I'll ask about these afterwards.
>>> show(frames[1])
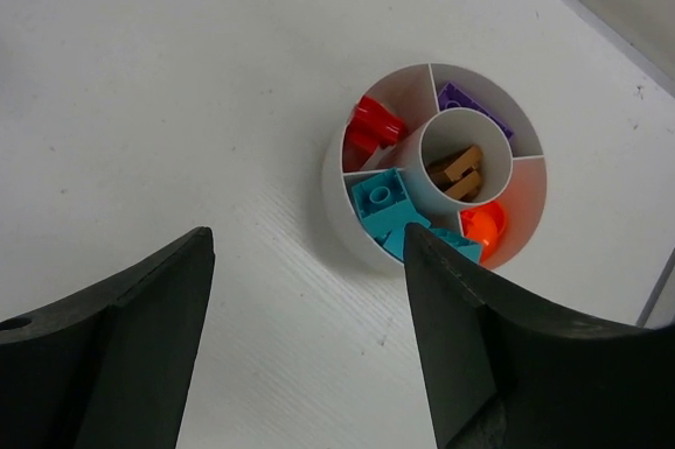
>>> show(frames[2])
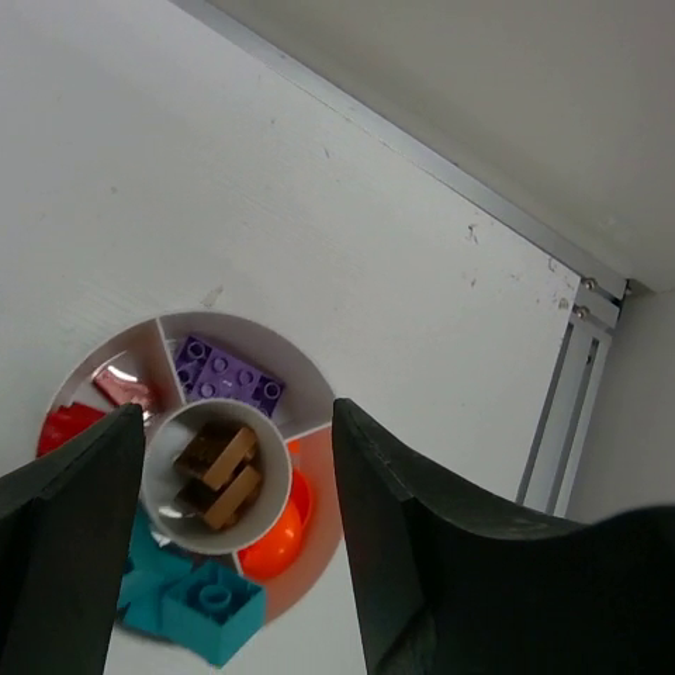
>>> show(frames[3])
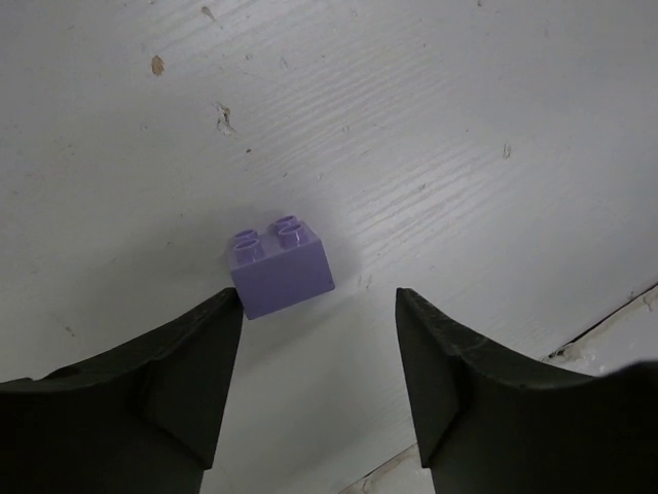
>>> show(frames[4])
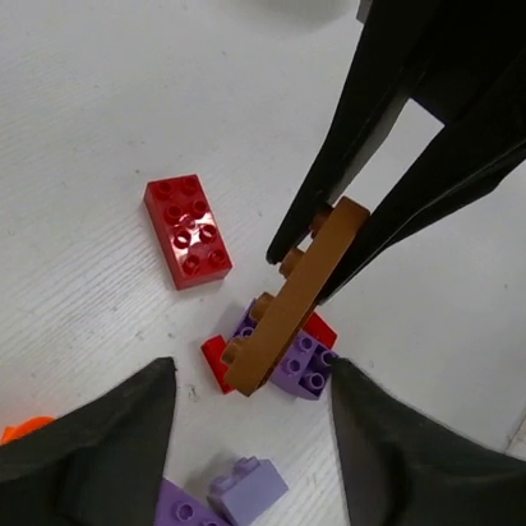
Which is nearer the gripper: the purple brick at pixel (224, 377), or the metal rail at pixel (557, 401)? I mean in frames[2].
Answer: The purple brick.
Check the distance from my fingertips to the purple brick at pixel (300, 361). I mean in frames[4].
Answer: 5.5 inches.
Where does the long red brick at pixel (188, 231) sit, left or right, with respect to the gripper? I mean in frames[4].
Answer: Left.
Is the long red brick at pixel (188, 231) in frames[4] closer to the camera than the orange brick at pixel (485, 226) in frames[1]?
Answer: Yes.
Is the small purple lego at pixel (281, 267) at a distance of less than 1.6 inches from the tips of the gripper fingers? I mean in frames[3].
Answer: Yes.
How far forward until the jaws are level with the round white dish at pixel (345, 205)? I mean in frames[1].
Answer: 3.7 inches.
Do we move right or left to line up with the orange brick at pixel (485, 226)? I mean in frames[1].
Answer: Right.
